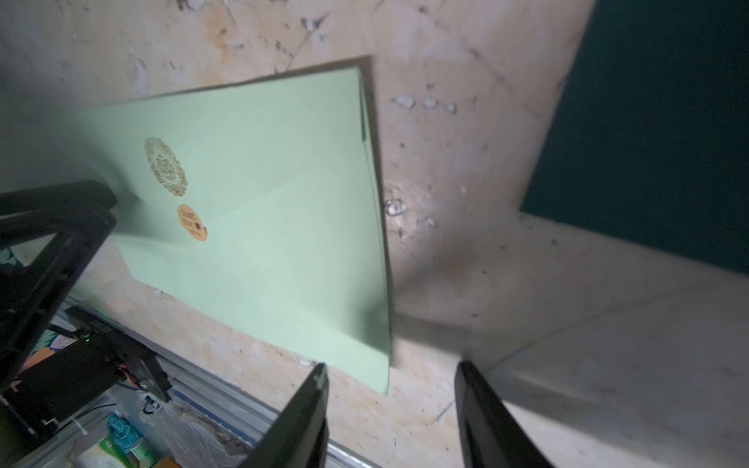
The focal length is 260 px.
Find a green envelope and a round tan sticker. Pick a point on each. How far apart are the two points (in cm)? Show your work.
Green envelope: at (269, 249), depth ≈ 11.3 cm
Round tan sticker: at (190, 221), depth ≈ 13.2 cm
Offset in the image plane ≈ 4.9 cm
Depth offset = 13.2 − 11.3 = 1.9 cm
Distance = √(offset in the image plane² + depth offset²) = √(4.9² + 1.9²) = 5.3 cm
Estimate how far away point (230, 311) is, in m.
0.155
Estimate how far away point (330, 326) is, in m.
0.118
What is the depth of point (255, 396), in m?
0.200
